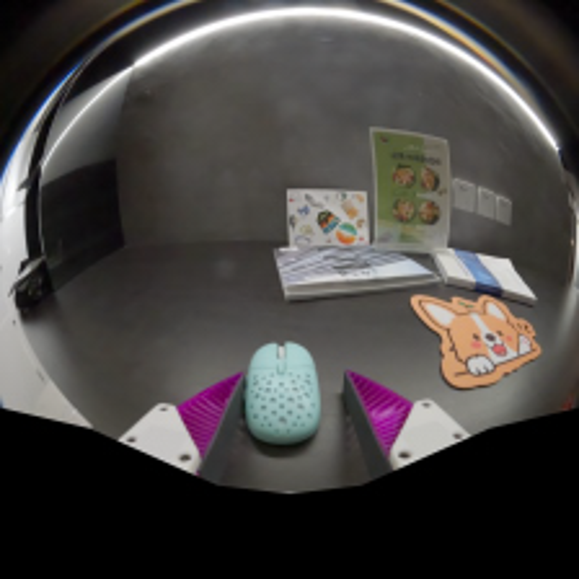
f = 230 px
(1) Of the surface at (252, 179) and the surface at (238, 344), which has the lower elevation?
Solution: the surface at (238, 344)
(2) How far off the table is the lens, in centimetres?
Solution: 16.9 cm
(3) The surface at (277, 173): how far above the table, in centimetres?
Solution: 19.7 cm
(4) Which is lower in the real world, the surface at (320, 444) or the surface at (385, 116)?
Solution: the surface at (320, 444)
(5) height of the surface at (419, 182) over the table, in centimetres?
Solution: 19.4 cm
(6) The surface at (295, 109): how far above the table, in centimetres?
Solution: 38.8 cm
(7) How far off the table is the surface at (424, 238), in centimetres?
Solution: 5.1 cm
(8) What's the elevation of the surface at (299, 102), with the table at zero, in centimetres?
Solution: 41.1 cm
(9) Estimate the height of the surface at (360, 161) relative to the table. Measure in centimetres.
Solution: 23.2 cm
